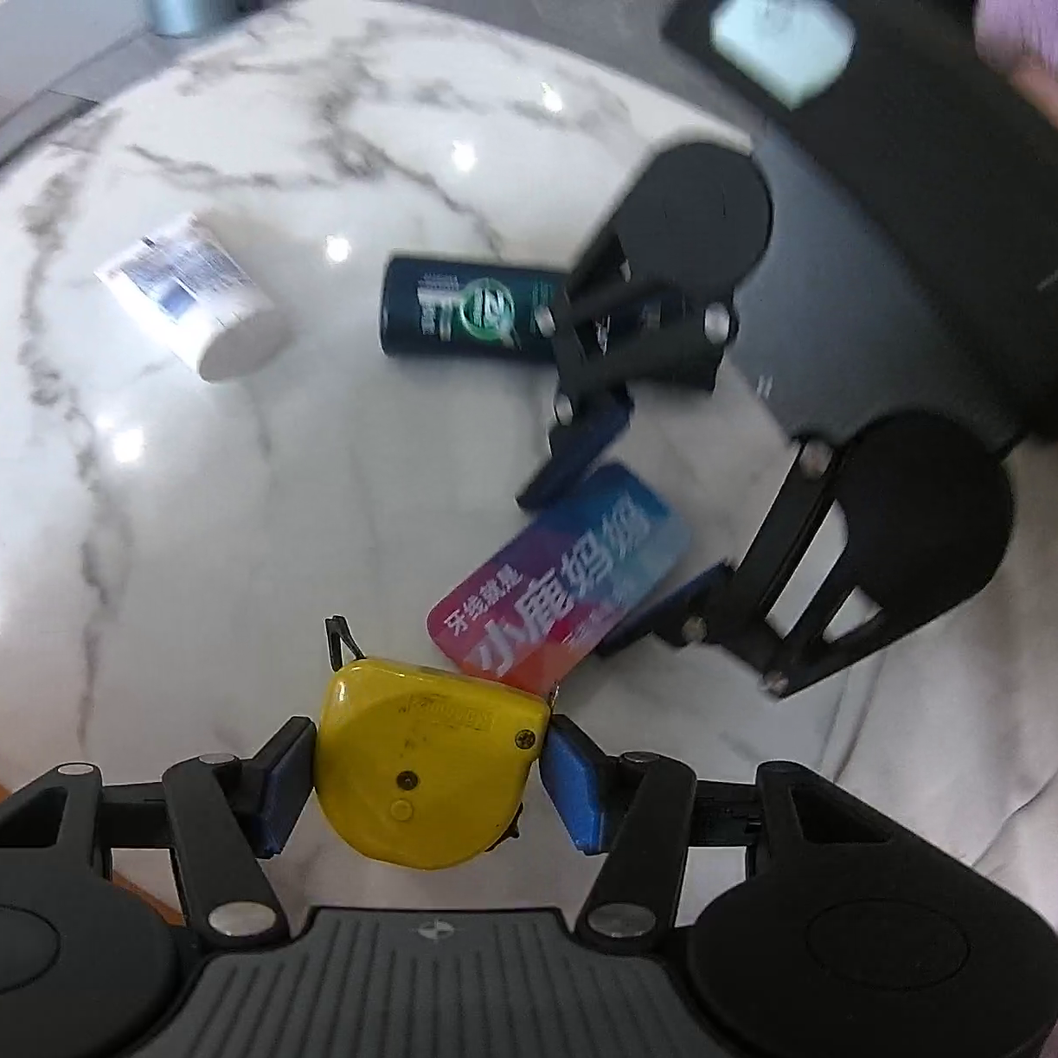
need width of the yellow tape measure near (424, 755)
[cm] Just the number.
4.2

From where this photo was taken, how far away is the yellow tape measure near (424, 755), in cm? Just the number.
12.0

